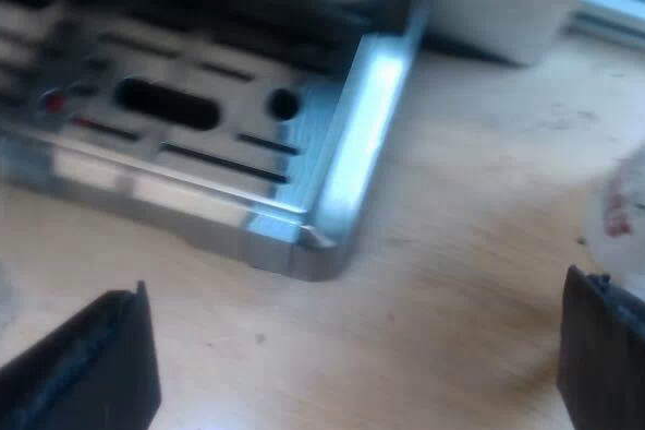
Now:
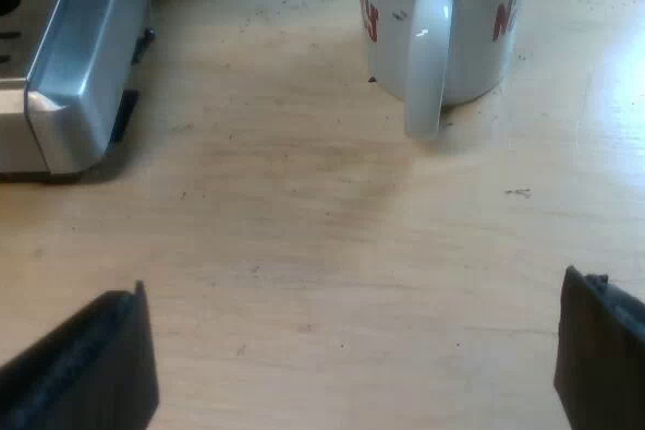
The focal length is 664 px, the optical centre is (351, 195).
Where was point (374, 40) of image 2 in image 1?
[609, 235]
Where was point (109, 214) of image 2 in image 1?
[325, 314]
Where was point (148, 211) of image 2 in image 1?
[360, 322]
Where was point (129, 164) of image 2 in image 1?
[347, 264]
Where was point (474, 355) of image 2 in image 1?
out of view
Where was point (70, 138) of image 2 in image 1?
[320, 260]
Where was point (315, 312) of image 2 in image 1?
out of view
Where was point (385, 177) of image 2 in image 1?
hidden
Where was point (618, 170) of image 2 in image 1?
out of view
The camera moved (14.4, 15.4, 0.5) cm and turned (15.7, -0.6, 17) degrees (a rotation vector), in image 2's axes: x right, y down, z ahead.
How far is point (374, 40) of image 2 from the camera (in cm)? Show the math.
Match in image 1: (609, 235)
Lens distortion: small
Corrected for the turn = (609, 235) rotated by (-15.7, 0.6, -17) degrees = (655, 339)
Disparity in y = 339 - 40 = 299 px
Pixels from centre = 339 - 195 = 144 px
Depth = (focal length · move down - pixels from centre · move ahead) / disparity = (664 · 15.4 - 144 · 0.5) / 299 = (10225.6 - 72) / 299 = 10153.6 / 299 = 34.0 cm
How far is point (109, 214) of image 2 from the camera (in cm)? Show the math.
Match in image 1: (325, 314)
Lens distortion: small
Corrected for the turn = (325, 314) rotated by (-15.7, 0.6, -17) degrees = (398, 516)
Disparity in y = 516 - 214 = 302 px
Pixels from centre = 516 - 195 = 321 px
Depth = (focal length · move down - pixels from centre · move ahead) / disparity = (664 · 15.4 - 321 · 0.5) / 302 = (10225.6 - 160.5) / 302 = 10065.1 / 302 = 33.3 cm
